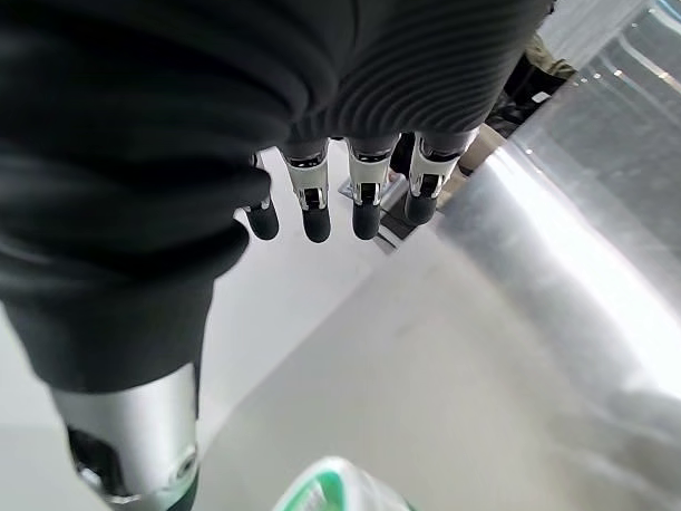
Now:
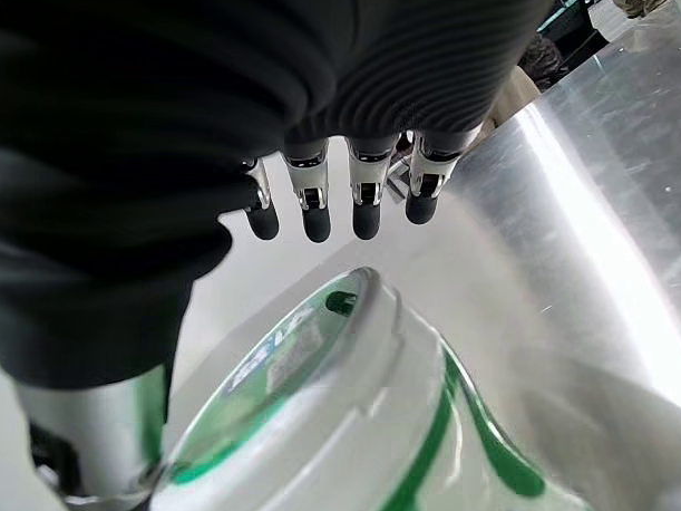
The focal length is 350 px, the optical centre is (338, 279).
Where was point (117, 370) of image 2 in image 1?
on the gripper
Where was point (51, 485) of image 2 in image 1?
on the gripper
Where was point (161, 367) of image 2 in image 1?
on the gripper
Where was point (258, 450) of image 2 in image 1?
out of view
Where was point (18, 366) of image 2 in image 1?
on the gripper
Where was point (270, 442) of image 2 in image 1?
out of view
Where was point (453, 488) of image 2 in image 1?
out of view
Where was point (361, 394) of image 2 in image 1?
out of view
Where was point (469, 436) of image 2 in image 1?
out of view
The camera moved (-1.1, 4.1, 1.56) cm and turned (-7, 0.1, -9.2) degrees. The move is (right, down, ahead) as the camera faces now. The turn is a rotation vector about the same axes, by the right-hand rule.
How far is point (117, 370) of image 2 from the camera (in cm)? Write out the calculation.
Match in image 1: it moves with the camera, so can't triangulate
Depth ≈ 6.1 cm
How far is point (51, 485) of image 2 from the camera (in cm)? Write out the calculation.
Match in image 1: it moves with the camera, so can't triangulate
Depth ≈ 7.3 cm
